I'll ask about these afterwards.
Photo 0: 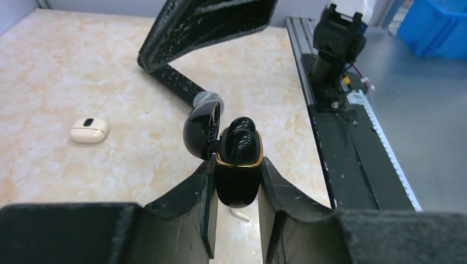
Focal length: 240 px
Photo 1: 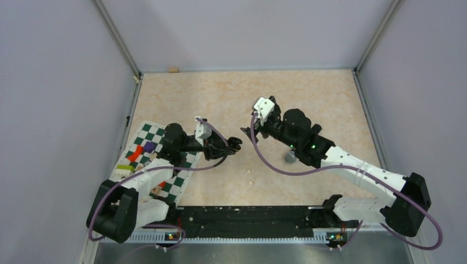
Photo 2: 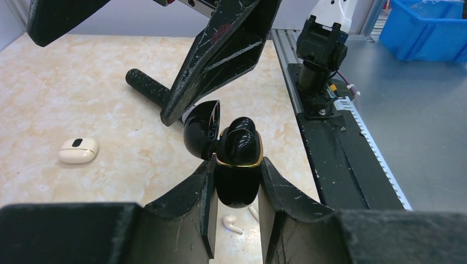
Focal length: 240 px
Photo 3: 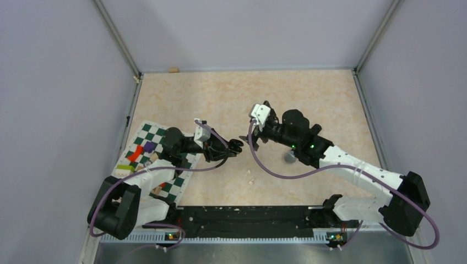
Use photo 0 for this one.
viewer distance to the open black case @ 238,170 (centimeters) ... 10.5
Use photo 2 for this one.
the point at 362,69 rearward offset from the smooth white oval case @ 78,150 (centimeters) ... 24.8
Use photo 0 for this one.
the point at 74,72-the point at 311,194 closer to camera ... point at 311,194
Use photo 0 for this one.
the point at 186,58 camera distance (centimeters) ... 55.2
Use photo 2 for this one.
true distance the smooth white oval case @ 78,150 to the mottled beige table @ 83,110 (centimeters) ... 13.0
